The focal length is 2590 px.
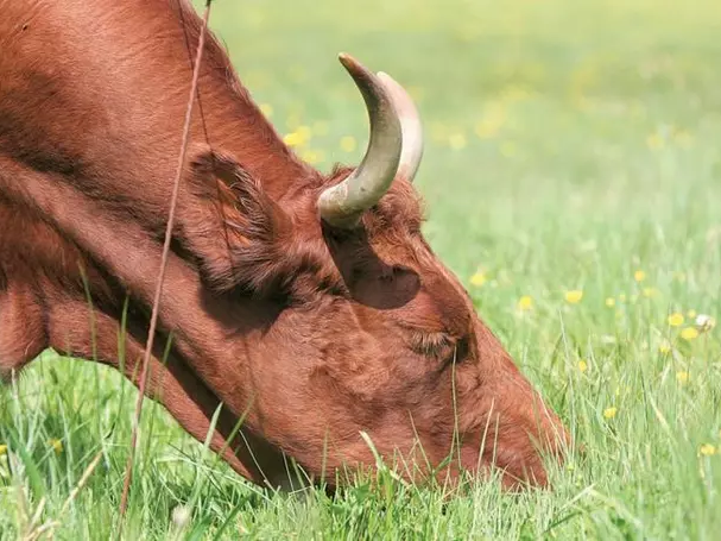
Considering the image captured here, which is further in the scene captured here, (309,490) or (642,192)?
(642,192)

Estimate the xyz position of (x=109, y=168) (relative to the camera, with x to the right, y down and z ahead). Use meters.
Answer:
(-0.72, -0.29, 7.42)

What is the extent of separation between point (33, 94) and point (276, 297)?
0.91 metres

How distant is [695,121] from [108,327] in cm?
2327

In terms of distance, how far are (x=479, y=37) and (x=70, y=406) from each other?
130 feet

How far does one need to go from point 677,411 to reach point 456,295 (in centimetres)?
87

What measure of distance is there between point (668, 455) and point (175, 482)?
1893 millimetres

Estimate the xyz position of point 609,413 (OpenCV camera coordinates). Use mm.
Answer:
(721, 412, 7482)

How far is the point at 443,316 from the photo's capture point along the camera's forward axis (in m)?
7.44

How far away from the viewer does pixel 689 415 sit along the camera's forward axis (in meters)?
6.86

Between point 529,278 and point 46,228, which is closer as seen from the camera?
point 46,228

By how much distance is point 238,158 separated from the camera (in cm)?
746

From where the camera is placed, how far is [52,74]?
7.42 meters

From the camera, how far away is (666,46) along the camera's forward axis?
144ft

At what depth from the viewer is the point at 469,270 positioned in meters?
13.8

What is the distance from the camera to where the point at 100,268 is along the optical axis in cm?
764

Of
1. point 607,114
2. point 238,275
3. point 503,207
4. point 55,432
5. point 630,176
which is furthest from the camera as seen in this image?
point 607,114

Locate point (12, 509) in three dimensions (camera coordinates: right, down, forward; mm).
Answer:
(-874, 600, 6516)

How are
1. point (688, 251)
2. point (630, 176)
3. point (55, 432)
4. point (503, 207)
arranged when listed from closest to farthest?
point (55, 432)
point (688, 251)
point (503, 207)
point (630, 176)

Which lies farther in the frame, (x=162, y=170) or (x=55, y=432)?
(x=55, y=432)

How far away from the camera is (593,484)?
6444 mm

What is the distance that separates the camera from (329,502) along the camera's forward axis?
22.5 feet

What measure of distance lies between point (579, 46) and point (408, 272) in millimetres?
38207
